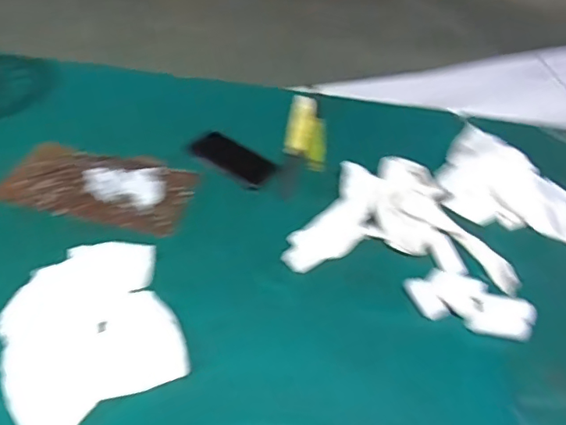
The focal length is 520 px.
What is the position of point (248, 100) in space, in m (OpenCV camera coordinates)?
(-0.064, -0.214, 1.004)

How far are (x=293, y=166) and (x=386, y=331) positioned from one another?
13.88 inches

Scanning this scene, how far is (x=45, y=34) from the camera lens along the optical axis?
228.5 centimetres

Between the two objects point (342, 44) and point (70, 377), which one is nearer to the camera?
point (70, 377)

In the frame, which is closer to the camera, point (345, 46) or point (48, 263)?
point (48, 263)

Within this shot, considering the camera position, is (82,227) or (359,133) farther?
(359,133)

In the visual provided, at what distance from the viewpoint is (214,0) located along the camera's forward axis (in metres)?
2.097

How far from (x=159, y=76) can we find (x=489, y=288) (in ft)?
2.392

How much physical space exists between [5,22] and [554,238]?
7.645ft

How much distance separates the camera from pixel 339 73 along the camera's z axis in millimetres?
2118

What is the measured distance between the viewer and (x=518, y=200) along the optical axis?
86.0cm

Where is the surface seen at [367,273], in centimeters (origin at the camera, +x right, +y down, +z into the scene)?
(12.6, 9.1, 76.9)

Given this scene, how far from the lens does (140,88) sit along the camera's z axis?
3.440 ft

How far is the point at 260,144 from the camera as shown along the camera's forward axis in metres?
0.972

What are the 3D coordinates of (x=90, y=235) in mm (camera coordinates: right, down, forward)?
(-283, 34, 795)

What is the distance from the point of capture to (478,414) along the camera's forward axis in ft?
2.056

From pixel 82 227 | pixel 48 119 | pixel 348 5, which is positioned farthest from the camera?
pixel 348 5

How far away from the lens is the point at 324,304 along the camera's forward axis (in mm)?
743

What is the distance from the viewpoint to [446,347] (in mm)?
679

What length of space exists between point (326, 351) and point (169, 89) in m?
0.616

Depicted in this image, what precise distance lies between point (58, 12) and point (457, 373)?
2269 mm

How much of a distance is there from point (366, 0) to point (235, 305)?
148.5 centimetres

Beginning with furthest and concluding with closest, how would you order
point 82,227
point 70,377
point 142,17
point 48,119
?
1. point 142,17
2. point 48,119
3. point 82,227
4. point 70,377
